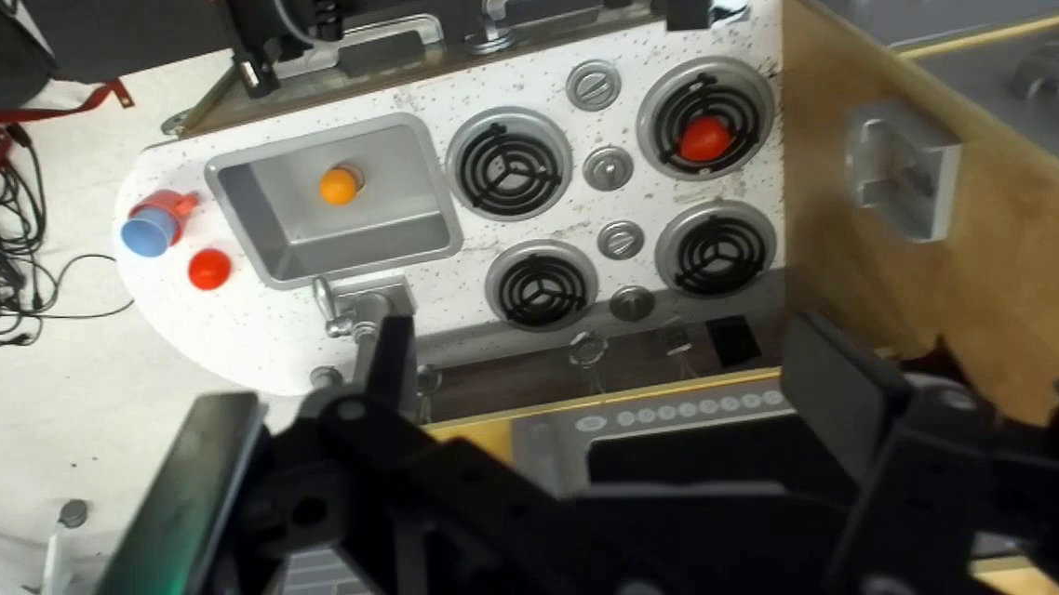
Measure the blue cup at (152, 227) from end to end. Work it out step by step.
Physical span ~ 5.4 cm
Opposite edges: (133, 251), (166, 211)
Apparent span = sqrt((166 - 133)**2 + (251 - 211)**2) = 52 px
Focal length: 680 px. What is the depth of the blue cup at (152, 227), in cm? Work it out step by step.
Distance = focal length * physical span / apparent span = 680 * 5.4 / 52 = 70.6 cm
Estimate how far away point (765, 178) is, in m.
0.723
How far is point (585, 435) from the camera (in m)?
0.552
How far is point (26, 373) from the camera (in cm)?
169.1
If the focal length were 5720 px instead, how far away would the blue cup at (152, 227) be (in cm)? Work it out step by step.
Distance = focal length * physical span / apparent span = 5720 * 5.4 / 52 = 594.0 cm
